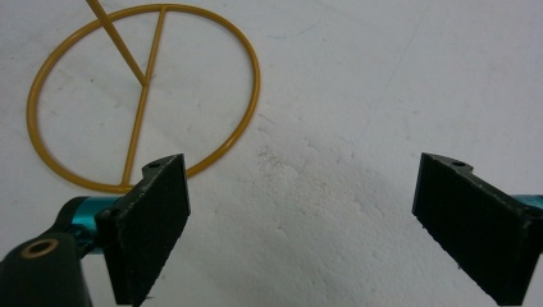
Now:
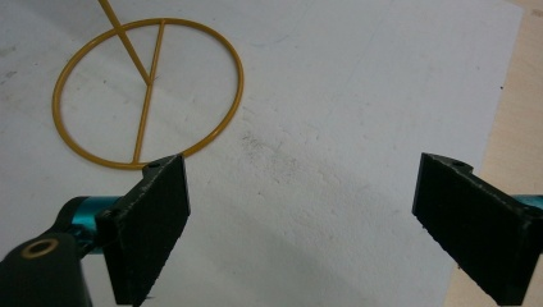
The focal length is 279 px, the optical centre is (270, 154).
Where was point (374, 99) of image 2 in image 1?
[423, 106]
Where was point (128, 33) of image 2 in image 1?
[119, 24]
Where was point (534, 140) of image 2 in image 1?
out of view
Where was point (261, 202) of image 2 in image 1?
[282, 240]
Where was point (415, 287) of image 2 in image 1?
out of view
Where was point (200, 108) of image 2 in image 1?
[206, 114]
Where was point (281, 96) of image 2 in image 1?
[306, 101]
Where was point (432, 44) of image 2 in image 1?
[493, 36]
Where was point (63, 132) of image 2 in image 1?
[38, 143]
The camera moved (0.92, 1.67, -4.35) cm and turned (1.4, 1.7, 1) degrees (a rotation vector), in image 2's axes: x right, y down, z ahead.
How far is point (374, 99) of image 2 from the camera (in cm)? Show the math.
In image 1: (423, 106)
Lens distortion: small
Corrected for the turn = (423, 106) rotated by (-1.4, -1.7, -1) degrees = (411, 111)
Disparity in x = 411 - 374 = 37 px
Pixels from centre = 411 - 270 = 141 px
Depth = (focal length * move right - pixels from centre * move ahead) / disparity = (279 * 0.92 - 141 * (-4.35)) / 37 = (256.68 - (-613.35)) / 37 = 870.03 / 37 = 23.5 cm
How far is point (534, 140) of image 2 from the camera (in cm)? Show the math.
In image 1: out of view, so can't triangulate
Depth by eye: about 23.1 cm
